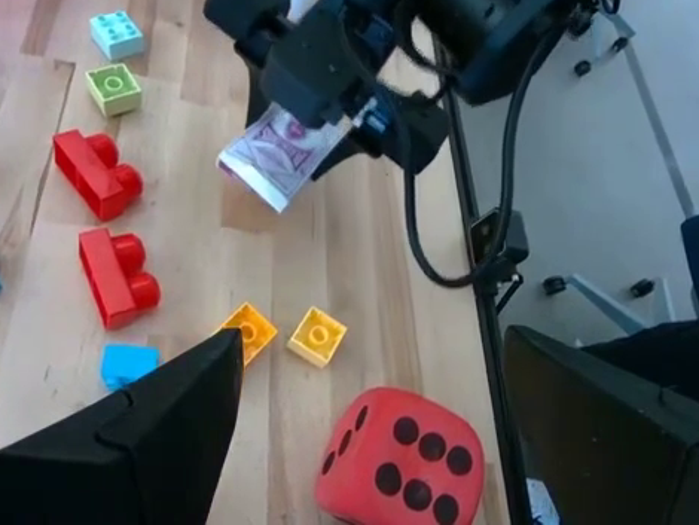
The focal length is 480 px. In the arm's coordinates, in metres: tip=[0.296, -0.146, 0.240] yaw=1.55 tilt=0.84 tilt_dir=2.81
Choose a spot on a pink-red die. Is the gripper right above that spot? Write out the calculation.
Pink-red die: at (403, 451)
Spot straight below the gripper: (230, 442)
Gap right in the image: about 0.090 m
Gap up in the image: about -0.009 m
Image right, in the arm's axes = (cos(yaw), sin(yaw)) = (cos(1.55), sin(1.55)) = (0.021, 1.000)
Image up, in the arm's axes = (-sin(yaw), cos(yaw)) = (-1.000, 0.021)
Move = gap right * image right + gap up * image up = 0.090 * (0.021, 1.000) + (-0.009) * (-1.000, 0.021) = (0.011, 0.090) m
Target = tip + move = (0.296, -0.146) + (0.011, 0.090) = (0.307, -0.056) m
Length of the move = sqrt(0.011^2 + 0.090^2) = 0.091 m
Lined up (within 0.02 m)? 0.091 >= 0.02, so no
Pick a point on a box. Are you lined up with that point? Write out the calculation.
Box: at (281, 150)
Spot straight below the gripper: (230, 442)
Gap right in the image: about 0.015 m
Gap up in the image: about 0.209 m
Image right, in the arm's axes = (cos(yaw), sin(yaw)) = (cos(1.55), sin(1.55)) = (0.021, 1.000)
Image up, in the arm's axes = (-sin(yaw), cos(yaw)) = (-1.000, 0.021)
Move = gap right * image right + gap up * image up = 0.015 * (0.021, 1.000) + 0.209 * (-1.000, 0.021) = (-0.209, 0.019) m
Target = tip + move = (0.296, -0.146) + (-0.209, 0.019) = (0.087, -0.127) m
Length of the move = sqrt((-0.209)^2 + 0.019^2) = 0.210 m
Lined up (within 0.02 m)? 0.210 >= 0.02, so no
